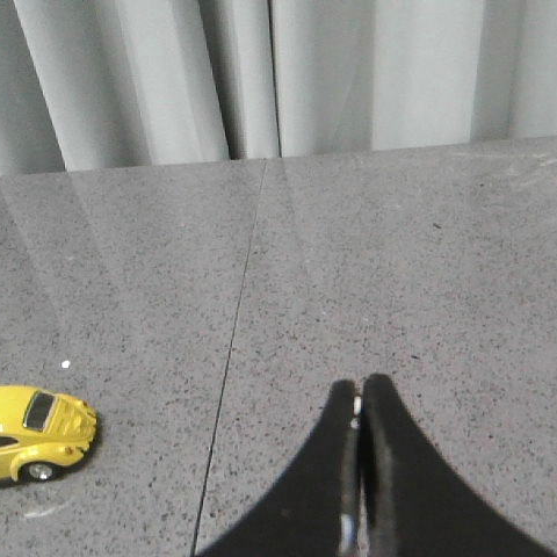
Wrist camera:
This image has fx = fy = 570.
To be aimed dead at the car at pixel (42, 429), I should move in my camera view down.
Laterally, the car at pixel (42, 429) lies away from the gripper tips by 17 centimetres to the left.
Along the camera's viewing axis, the car at pixel (42, 429) is 30 centimetres out.
